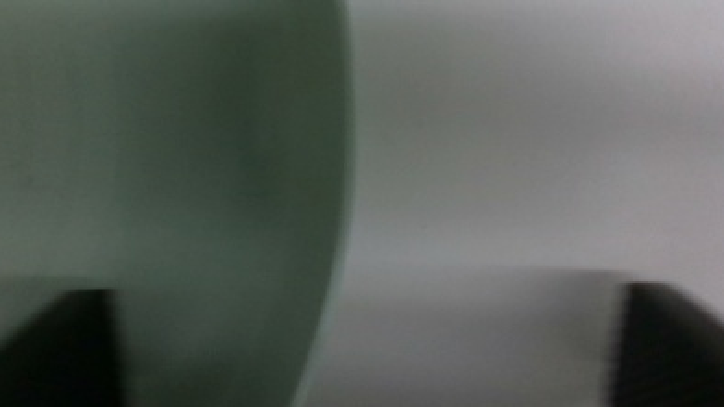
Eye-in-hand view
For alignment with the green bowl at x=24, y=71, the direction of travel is left.
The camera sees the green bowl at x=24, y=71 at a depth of 12.5 centimetres.
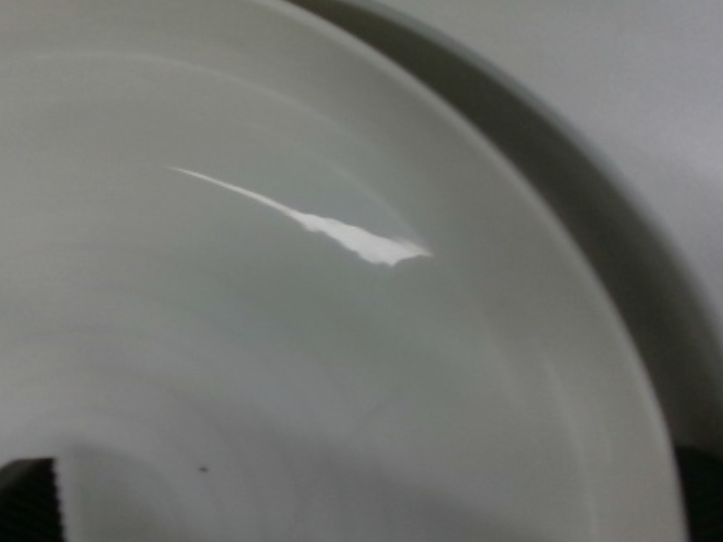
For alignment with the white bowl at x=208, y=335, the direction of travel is left.
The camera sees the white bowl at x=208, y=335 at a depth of 13.4 centimetres.
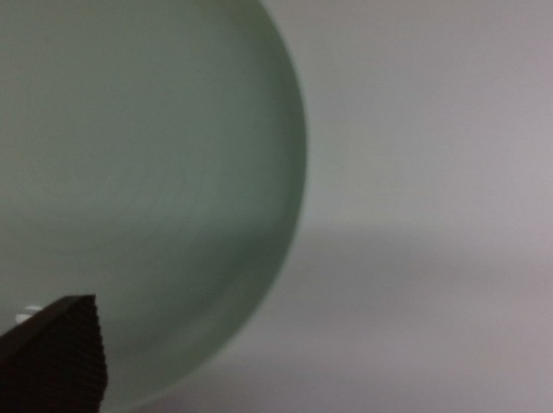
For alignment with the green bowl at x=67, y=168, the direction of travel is left.
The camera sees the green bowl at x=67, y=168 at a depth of 23.3 centimetres.
